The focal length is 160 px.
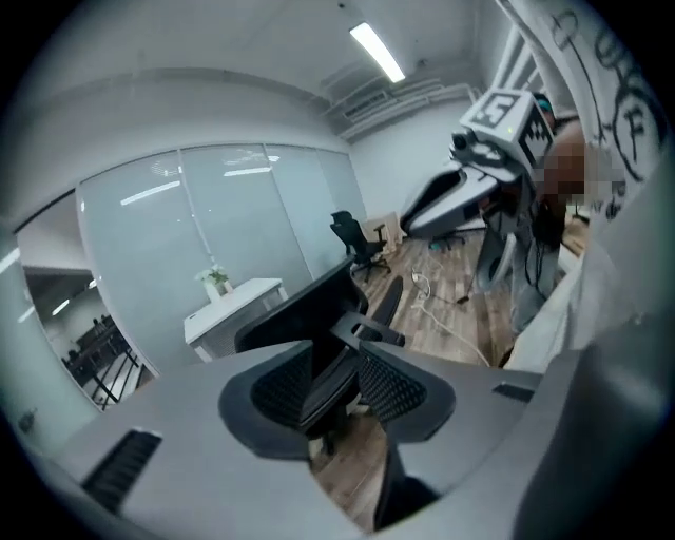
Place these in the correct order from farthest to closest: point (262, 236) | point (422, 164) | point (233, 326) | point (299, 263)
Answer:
point (422, 164) > point (299, 263) > point (262, 236) > point (233, 326)

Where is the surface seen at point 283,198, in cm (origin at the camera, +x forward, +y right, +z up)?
(191.4, -72.7, 90.1)

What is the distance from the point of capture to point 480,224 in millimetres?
2735

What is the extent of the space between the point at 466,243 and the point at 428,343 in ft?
7.723

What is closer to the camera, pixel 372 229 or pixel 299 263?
pixel 299 263

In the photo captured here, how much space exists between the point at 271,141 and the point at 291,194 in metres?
0.792

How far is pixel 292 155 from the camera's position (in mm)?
2003

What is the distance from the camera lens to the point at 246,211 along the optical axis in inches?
61.34

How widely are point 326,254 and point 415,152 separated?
2715mm

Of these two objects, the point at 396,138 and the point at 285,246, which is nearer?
the point at 285,246

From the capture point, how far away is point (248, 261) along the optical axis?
1580mm

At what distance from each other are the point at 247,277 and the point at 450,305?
2.063m

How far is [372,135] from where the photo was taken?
2797 mm

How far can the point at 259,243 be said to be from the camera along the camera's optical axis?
1.691 m

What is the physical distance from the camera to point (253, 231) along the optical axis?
1.630 meters

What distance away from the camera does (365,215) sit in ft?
11.627

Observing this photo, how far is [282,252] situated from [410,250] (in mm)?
2334

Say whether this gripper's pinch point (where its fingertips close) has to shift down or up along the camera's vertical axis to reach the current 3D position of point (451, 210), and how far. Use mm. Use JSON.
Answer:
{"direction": "up", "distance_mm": 106}

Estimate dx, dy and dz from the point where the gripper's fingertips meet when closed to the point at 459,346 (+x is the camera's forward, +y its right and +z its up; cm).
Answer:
(79.0, 84.2, -50.4)

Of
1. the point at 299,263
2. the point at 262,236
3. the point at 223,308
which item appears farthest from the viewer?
the point at 299,263

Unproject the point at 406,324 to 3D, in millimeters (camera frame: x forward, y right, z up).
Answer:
(1298, 595, -499)

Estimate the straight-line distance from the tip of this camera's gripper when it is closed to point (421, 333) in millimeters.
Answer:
1313

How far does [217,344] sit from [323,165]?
2986 mm

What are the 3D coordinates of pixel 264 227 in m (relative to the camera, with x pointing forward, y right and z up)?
(1.729, -0.874, 0.475)

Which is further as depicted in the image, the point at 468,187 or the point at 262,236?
the point at 262,236

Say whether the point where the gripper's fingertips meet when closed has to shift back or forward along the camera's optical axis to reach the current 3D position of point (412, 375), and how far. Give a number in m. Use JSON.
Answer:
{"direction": "back", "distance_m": 0.055}

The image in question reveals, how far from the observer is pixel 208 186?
1.225m
